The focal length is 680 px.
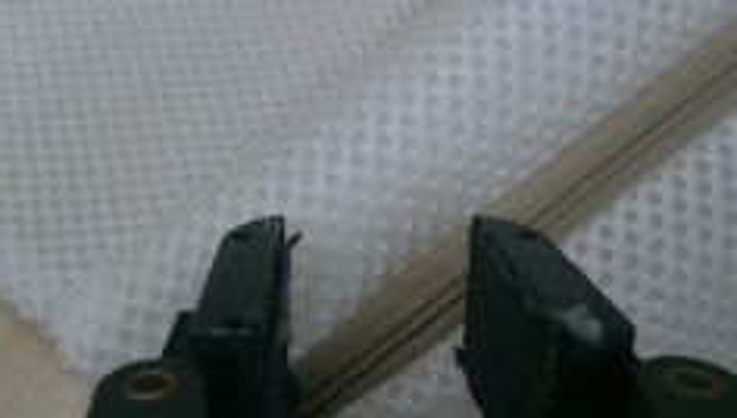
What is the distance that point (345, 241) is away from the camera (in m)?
0.10

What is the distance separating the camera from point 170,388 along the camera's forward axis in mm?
67

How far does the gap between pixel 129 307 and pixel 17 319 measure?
0.178 ft

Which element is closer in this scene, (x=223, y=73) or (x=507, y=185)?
(x=507, y=185)

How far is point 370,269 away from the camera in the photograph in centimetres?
10.5

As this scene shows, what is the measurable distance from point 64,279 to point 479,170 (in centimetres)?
9.2

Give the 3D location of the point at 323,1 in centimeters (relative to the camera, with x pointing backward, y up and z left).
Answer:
(-18.1, 5.5, 1.2)

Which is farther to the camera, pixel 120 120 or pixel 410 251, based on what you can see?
pixel 120 120

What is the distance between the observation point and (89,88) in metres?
0.17

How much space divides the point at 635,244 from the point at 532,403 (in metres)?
0.05

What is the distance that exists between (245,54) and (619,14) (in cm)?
9.3

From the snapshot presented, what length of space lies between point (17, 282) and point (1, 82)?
2.13 inches

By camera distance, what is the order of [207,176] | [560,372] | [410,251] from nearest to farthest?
[560,372]
[410,251]
[207,176]

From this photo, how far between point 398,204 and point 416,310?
0.055 feet

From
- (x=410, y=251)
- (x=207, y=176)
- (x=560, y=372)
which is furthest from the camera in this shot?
(x=207, y=176)

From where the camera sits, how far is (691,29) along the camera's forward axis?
0.12 meters

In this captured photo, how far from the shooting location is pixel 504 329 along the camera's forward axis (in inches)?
3.29

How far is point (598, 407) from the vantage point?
0.07 metres

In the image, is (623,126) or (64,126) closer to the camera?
(623,126)

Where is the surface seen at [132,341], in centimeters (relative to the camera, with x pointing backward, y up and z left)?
(-10.0, -2.0, 3.6)

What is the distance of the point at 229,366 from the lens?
7.2 centimetres

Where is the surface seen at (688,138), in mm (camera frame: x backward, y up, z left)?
(-115, 11, -52)

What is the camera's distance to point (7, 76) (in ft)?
0.54
